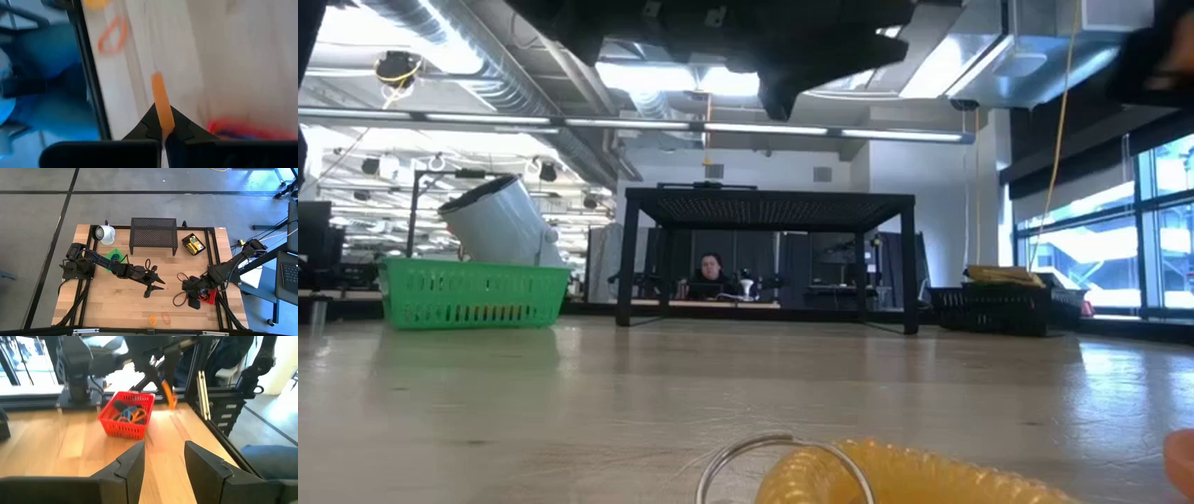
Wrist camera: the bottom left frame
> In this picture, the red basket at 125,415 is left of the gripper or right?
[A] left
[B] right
[A] left
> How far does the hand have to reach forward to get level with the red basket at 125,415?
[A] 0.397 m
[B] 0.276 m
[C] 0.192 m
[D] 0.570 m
[B] 0.276 m
